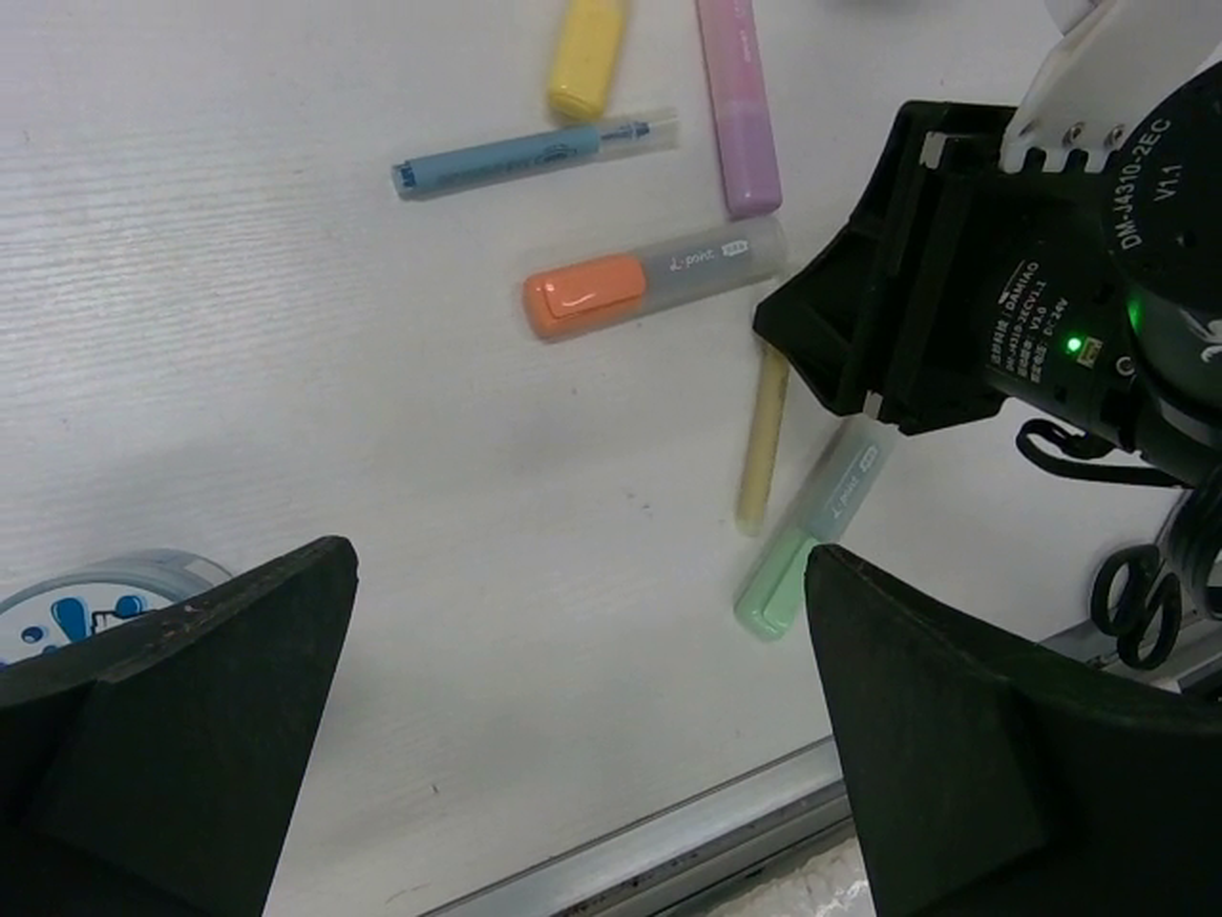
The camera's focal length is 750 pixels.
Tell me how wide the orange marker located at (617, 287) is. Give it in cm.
2.5 cm.
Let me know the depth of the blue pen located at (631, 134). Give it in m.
0.300 m.
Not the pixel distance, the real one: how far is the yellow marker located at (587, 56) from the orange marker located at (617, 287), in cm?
8.9 cm.
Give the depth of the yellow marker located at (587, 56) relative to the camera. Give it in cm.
28.2 cm.
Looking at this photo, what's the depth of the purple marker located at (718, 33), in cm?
31.2 cm.
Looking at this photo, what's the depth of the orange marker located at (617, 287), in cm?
28.3 cm.
